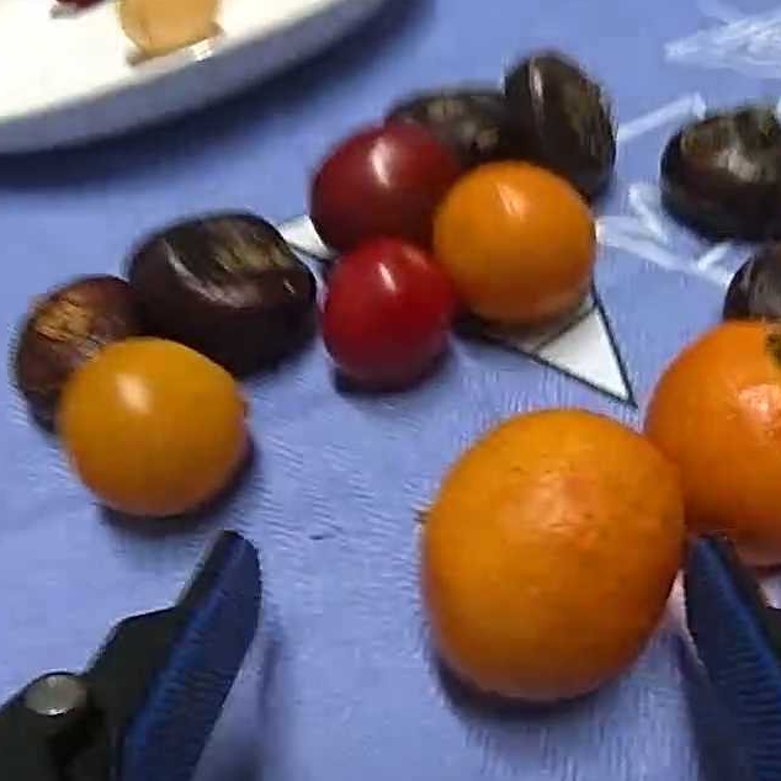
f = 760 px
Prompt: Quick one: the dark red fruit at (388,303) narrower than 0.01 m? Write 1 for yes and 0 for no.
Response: 0

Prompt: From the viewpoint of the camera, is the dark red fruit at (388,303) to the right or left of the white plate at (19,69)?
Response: right

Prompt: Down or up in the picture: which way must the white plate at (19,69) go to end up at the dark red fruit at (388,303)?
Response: down

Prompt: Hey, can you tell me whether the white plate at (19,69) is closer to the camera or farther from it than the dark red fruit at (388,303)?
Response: farther

